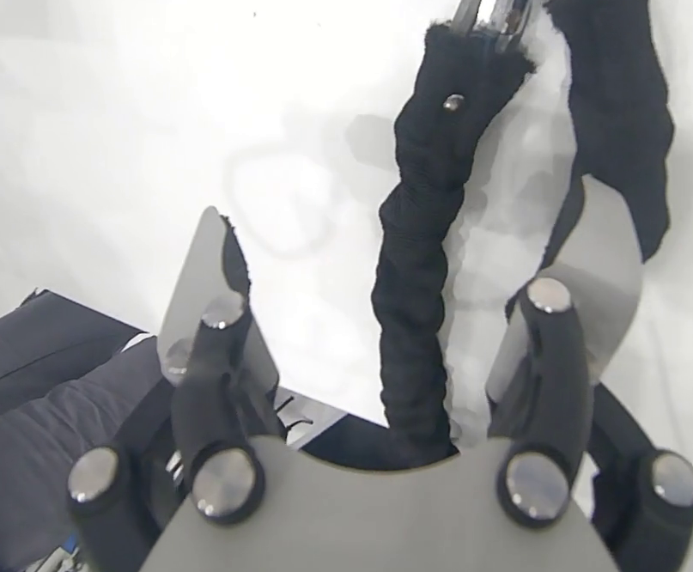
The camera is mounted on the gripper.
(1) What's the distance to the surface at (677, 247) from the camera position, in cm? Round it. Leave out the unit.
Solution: 13
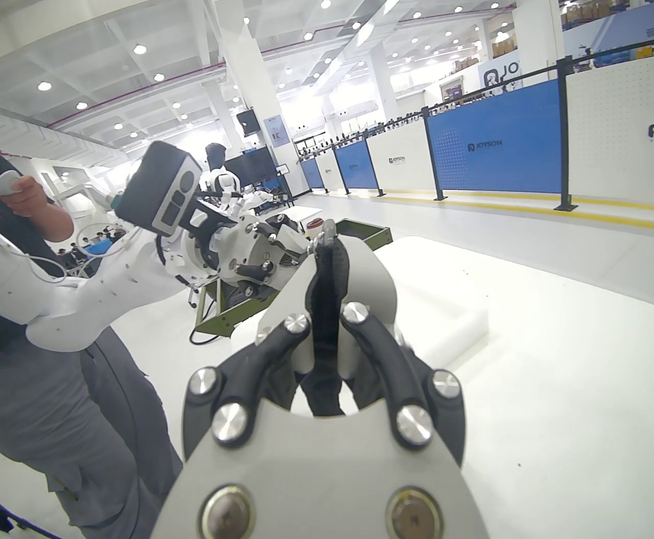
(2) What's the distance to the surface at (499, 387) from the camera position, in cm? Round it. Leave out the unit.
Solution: 30
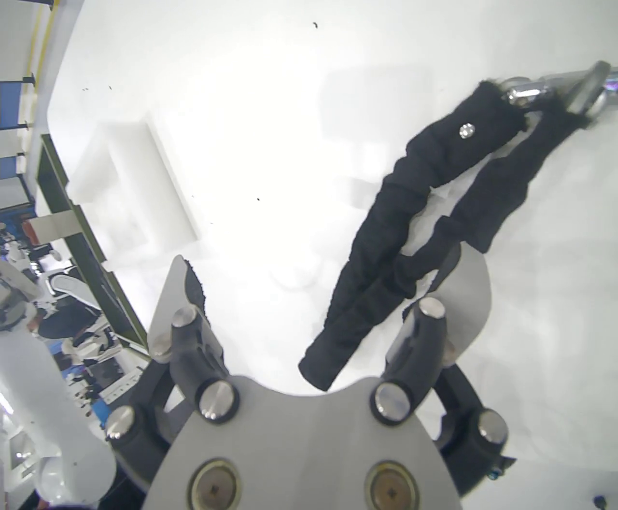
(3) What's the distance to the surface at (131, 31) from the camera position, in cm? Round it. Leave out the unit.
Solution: 22
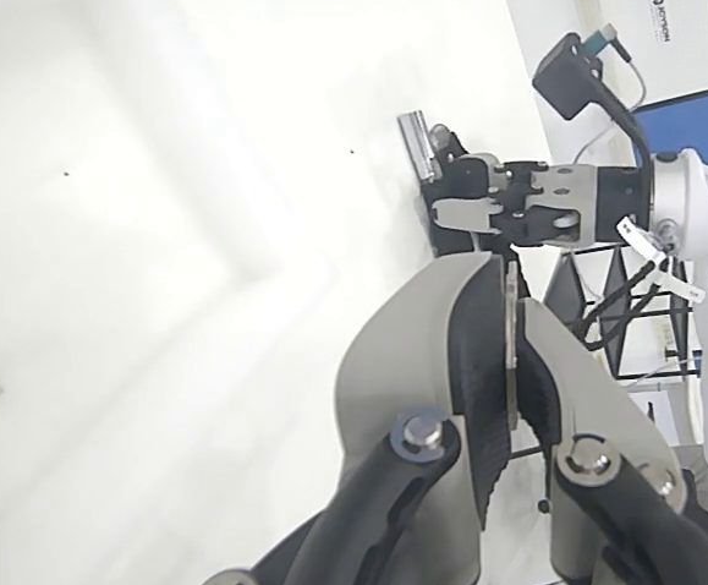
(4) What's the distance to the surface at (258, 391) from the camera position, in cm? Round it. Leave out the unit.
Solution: 30
